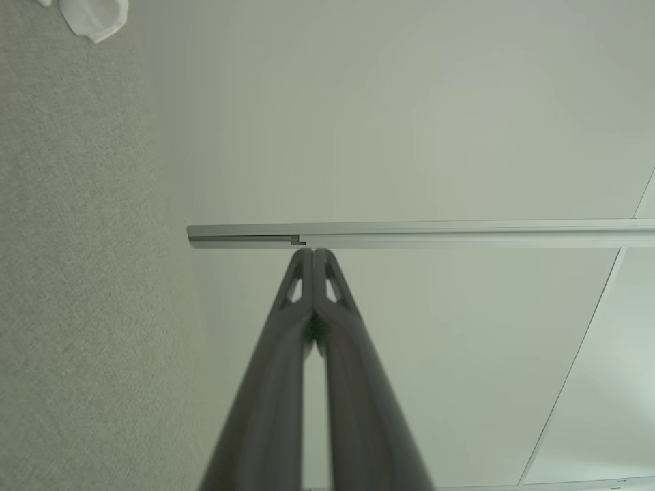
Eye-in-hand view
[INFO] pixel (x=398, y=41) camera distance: 0.51 meters.
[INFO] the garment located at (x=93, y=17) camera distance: 0.22 meters.
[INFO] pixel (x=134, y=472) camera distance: 0.26 meters.
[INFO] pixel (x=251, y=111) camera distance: 0.56 meters.
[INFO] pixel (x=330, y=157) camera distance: 0.60 meters.
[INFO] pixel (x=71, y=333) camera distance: 0.20 meters.
